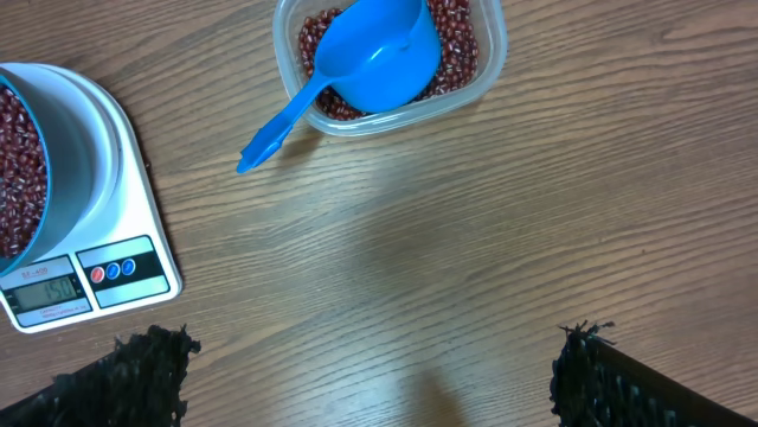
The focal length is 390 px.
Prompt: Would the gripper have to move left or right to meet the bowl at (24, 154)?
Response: Left

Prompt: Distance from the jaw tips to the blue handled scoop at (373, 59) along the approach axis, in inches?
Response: About 7 in

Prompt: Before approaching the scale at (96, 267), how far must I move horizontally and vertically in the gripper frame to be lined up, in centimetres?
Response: Left 25 cm and down 11 cm

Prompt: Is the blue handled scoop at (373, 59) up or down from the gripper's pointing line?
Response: Up

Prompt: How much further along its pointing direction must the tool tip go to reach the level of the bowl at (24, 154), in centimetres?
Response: About 20 cm

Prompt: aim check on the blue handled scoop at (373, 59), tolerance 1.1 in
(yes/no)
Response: No

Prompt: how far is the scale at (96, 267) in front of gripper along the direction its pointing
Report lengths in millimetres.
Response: About 210 mm

